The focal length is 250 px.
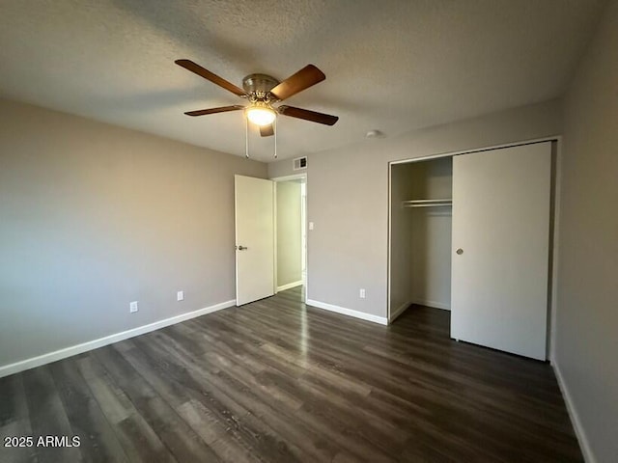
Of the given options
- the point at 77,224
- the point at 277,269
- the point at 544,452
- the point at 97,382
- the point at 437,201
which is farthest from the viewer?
the point at 277,269

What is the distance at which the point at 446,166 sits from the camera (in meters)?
3.64

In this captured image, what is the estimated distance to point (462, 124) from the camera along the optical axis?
2.61 m

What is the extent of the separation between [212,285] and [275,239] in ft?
4.37

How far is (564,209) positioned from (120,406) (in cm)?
383

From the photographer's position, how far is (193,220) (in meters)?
3.49

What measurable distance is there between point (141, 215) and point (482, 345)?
414cm

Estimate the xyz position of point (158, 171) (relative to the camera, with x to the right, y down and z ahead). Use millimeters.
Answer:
(-1902, -764, 3111)

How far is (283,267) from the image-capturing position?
493 cm

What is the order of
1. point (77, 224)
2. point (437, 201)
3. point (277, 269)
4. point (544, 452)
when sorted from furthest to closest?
point (277, 269)
point (437, 201)
point (77, 224)
point (544, 452)

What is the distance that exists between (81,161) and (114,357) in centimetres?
204

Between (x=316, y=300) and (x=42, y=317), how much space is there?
310cm

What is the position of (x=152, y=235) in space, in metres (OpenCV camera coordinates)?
(-1.97, 0.05, 3.08)

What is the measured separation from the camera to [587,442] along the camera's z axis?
1.38 meters

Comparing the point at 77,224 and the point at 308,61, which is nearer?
the point at 308,61

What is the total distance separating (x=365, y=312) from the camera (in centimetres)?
340

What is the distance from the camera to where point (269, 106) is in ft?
6.06

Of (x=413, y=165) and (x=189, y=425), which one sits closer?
(x=189, y=425)

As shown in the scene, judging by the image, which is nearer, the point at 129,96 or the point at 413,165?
the point at 129,96

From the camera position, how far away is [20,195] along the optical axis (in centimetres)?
223

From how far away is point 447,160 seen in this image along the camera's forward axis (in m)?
3.61

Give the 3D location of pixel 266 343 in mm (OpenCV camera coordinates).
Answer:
(-481, 1259, 2750)

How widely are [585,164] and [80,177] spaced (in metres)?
4.25
